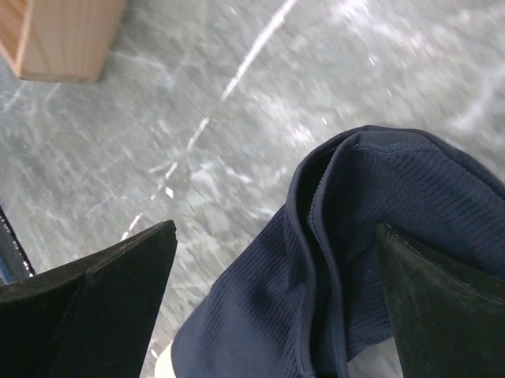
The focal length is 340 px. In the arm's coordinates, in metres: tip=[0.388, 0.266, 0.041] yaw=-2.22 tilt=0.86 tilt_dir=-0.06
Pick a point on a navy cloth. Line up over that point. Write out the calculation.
Navy cloth: at (290, 314)
Where the gripper would land: (282, 226)
Error right in the image ≈ 0.001 m
Error up in the image ≈ -0.047 m
Image right, in the arm's axes = (cos(yaw), sin(yaw)) = (cos(-2.22), sin(-2.22)) = (-0.605, -0.797)
Image up, in the arm's axes = (-sin(yaw), cos(yaw)) = (0.797, -0.605)
Move = error right * image right + error up * image up = 0.001 * (-0.605, -0.797) + (-0.047) * (0.797, -0.605) = (-0.038, 0.028) m
New position = tip + move = (0.388, 0.266) + (-0.038, 0.028) = (0.350, 0.294) m
Length of the move = sqrt((-0.038)^2 + 0.028^2) = 0.047 m
Lined up before moving (within 0.02 m)? 0.047 >= 0.02, so no
